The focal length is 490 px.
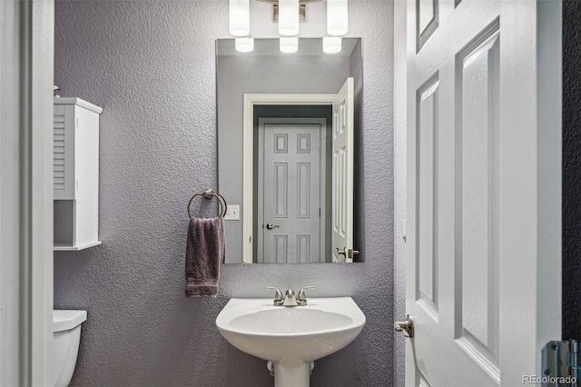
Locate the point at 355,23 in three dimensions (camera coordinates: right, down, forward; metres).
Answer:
(0.30, -0.78, 2.23)

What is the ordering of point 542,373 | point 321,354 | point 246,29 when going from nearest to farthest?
point 542,373
point 321,354
point 246,29

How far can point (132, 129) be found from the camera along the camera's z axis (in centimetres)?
221

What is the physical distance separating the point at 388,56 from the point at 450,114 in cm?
135

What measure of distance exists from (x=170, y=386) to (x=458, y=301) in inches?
66.4

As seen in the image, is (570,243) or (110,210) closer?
(570,243)

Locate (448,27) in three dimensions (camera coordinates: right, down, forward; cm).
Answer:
(32, -34, 100)

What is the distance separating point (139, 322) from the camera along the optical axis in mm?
2217

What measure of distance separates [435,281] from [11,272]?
851 mm

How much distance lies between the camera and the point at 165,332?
221 centimetres

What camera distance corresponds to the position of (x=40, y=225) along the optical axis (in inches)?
22.3

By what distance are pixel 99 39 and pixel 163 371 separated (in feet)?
5.04

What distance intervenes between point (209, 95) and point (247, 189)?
46 centimetres

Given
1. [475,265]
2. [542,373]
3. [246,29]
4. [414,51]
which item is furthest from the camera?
[246,29]

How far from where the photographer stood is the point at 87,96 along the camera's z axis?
2.21 meters

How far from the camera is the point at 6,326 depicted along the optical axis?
1.70 feet

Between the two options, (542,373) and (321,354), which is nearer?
(542,373)

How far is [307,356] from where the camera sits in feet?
5.85

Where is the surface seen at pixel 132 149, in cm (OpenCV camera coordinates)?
(-72, -20, 221)

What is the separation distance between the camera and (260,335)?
1.70 m

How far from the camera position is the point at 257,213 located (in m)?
2.22

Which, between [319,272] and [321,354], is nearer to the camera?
[321,354]

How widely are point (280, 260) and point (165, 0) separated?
50.8 inches
